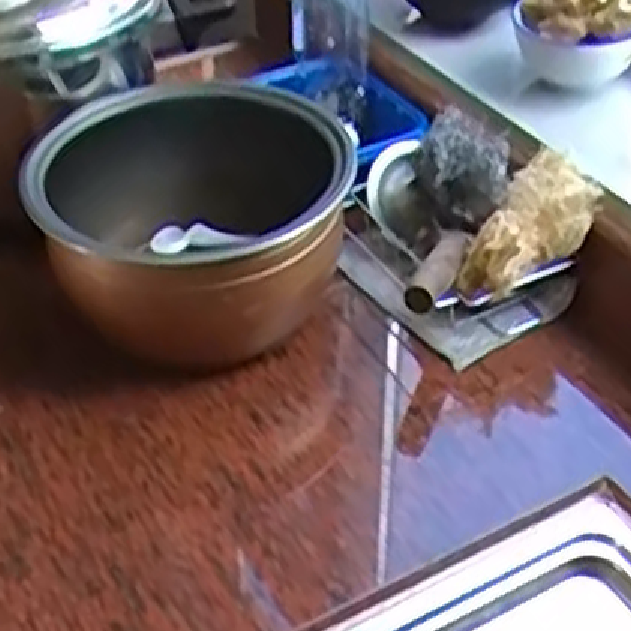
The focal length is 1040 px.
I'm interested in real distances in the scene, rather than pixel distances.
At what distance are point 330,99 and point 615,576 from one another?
0.415 m

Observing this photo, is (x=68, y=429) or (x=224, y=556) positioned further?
(x=68, y=429)

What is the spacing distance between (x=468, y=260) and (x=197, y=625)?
277 millimetres

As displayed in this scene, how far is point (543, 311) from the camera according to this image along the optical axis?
70.4 cm

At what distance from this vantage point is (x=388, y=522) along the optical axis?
0.574m

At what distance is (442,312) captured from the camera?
669 millimetres

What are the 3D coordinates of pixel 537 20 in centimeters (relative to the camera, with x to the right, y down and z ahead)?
(15.5, -20.7, 73.6)

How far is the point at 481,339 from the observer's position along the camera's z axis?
2.239 feet

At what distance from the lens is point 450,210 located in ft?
2.279

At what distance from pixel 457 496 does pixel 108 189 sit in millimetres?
314

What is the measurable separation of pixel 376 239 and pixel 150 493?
26.0cm

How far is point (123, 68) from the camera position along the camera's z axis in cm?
73.5

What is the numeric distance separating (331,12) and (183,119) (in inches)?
5.60

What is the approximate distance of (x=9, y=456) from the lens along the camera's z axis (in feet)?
2.013

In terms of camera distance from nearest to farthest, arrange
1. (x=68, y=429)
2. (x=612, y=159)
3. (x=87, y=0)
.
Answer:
1. (x=68, y=429)
2. (x=87, y=0)
3. (x=612, y=159)

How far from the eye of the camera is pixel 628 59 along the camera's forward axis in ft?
2.386

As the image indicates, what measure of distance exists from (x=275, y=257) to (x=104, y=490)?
0.167 meters

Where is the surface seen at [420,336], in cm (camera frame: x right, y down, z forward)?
(6.8, 1.4, 67.2)

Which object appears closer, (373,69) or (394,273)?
(394,273)

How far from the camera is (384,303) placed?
71.8cm

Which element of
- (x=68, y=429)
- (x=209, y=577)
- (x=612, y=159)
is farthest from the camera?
(x=612, y=159)

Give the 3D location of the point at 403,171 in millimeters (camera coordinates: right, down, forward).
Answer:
(63, -102, 744)
